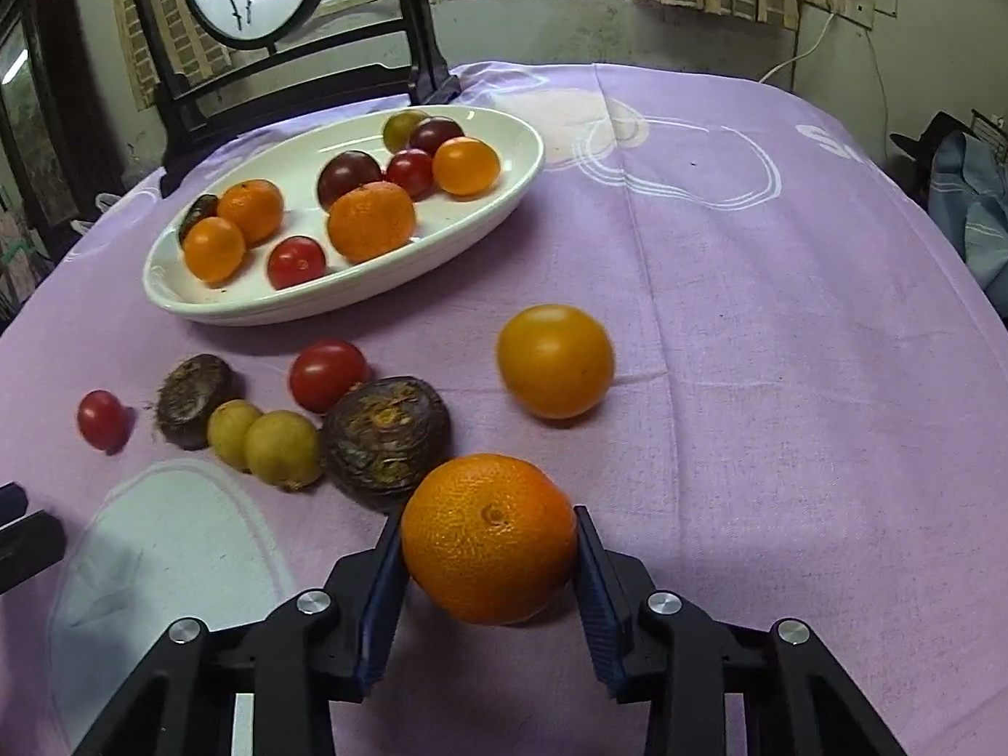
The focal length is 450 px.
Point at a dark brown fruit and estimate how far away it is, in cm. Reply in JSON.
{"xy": [389, 429], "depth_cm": 13.1}
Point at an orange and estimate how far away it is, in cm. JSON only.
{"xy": [486, 528], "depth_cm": 9.4}
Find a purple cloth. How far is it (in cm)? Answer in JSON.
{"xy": [821, 432], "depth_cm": 13.1}
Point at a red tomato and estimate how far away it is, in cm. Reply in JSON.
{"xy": [328, 367], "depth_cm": 15.1}
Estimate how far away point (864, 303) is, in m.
0.16
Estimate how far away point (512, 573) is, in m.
0.09
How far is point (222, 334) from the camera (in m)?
0.20
